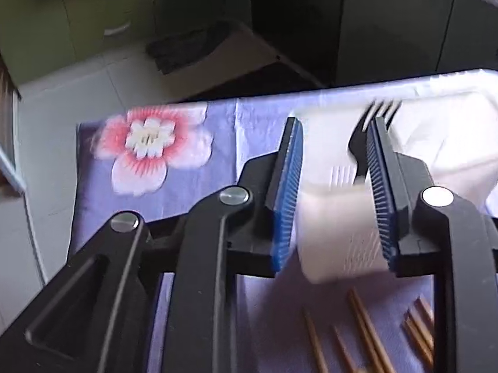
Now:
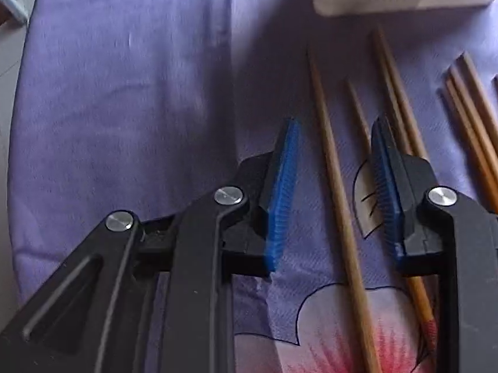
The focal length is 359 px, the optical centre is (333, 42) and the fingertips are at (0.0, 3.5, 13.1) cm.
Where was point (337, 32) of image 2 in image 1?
[323, 294]
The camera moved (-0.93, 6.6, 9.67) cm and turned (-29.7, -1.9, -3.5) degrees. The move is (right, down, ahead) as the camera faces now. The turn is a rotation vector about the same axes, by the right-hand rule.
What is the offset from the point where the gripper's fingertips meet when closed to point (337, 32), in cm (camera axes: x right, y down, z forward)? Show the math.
Same point in image 1: (323, 294)
Lens distortion: too large to triangulate
Estimated depth ≈ 22.0 cm
Right of the camera = (x - centre x) · depth / focal length = (337 - 333) · 22.0 / 359 = 0.2 cm
Down from the camera = (y - centre y) · depth / focal length = (32 - 42) · 22.0 / 359 = -0.6 cm
Offset = (right, down, depth) - fingertips = (0.2, -0.6, 22.0) - (0.0, 3.5, 13.1) = (0.2, -4.1, 8.9) cm
Between the fingers? no
